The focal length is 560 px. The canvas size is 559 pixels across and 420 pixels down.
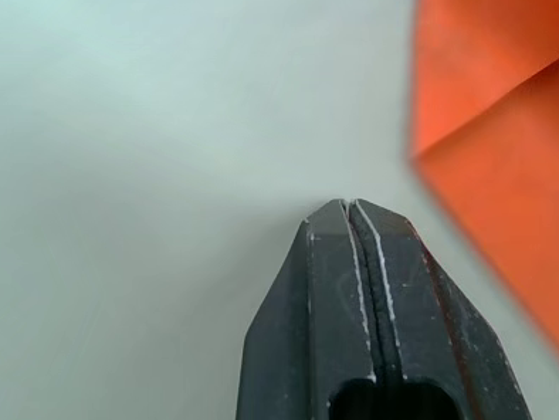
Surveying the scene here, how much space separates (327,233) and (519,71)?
0.070m

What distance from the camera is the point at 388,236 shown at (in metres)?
0.075

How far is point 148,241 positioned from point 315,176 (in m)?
0.033

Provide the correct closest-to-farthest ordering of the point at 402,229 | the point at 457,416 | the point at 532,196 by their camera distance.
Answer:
the point at 457,416, the point at 402,229, the point at 532,196

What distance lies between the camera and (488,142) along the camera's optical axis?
0.110 metres

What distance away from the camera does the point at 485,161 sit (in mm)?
108

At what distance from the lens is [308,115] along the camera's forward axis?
0.364 ft

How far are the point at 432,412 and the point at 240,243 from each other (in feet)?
0.158

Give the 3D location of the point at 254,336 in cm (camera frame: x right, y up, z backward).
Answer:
(-0.3, -1.5, -6.6)

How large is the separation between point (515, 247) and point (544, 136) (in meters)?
0.028

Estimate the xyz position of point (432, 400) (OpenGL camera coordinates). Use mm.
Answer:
(16, -20, -59)

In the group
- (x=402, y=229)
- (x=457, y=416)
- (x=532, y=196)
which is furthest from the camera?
(x=532, y=196)

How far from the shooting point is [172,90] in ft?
0.359

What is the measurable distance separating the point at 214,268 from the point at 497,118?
6.6 cm

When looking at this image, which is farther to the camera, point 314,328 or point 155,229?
point 155,229

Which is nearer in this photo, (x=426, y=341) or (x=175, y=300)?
(x=426, y=341)

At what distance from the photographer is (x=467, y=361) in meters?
0.062

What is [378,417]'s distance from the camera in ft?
0.201

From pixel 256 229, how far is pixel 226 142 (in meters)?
0.018

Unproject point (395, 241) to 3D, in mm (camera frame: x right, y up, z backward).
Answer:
(15, -4, -74)

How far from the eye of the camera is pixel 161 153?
104mm

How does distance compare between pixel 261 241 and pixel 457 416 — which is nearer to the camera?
pixel 457 416

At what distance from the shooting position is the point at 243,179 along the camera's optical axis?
10.4 cm
